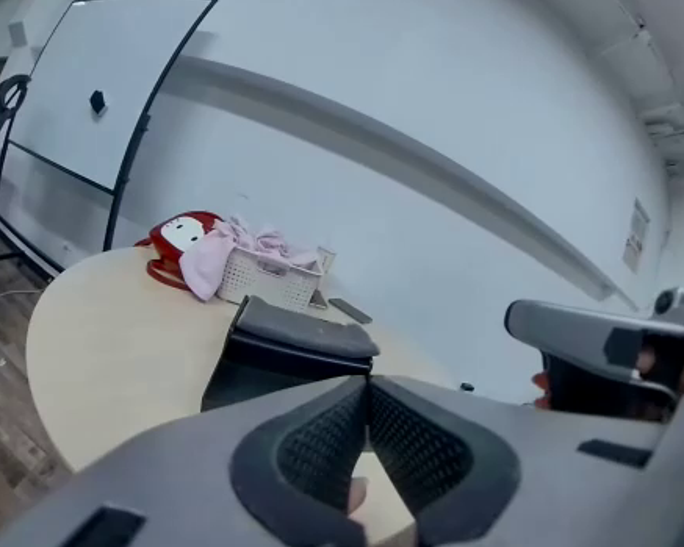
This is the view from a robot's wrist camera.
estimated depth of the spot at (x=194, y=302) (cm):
48.9
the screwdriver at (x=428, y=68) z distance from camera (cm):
no screwdriver visible
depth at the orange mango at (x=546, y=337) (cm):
not found
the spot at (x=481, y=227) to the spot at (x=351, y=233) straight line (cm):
65.1
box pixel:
(x=284, y=343)
